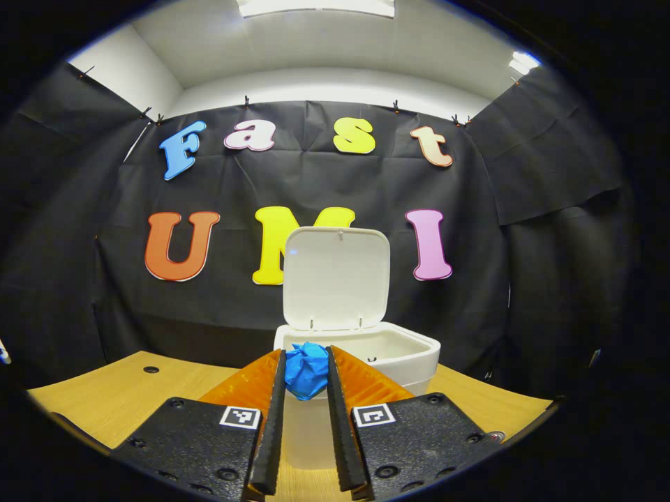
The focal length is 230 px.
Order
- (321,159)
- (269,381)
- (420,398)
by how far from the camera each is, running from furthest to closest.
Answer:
(321,159) → (269,381) → (420,398)

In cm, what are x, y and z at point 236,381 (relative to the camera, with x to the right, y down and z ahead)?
(-4.9, 7.7, 8.9)

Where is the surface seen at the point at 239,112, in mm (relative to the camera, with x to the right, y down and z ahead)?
(-412, -733, 768)

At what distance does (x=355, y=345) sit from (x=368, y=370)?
0.834 feet

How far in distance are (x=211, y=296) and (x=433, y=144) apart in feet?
3.80

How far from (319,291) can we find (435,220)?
2.010ft

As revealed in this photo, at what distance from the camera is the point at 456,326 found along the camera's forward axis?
0.70 m

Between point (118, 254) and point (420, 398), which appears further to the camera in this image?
point (118, 254)

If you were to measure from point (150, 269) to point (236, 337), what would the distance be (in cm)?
41.2

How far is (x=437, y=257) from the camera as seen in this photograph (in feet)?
2.43

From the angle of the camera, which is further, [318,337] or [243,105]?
[243,105]

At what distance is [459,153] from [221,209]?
1072 mm

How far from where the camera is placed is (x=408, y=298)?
0.74m

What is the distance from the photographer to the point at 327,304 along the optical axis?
350 mm

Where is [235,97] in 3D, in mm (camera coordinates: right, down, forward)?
(-472, -912, 798)

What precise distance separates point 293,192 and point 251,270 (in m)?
0.34

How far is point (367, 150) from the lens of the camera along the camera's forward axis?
0.83 meters

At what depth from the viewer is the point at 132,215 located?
1.888ft

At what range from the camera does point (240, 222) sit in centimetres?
69.6

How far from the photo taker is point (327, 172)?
0.79m

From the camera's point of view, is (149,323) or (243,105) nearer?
(149,323)

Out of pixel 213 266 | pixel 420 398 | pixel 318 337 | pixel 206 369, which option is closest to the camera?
pixel 420 398

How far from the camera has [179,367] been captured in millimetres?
458
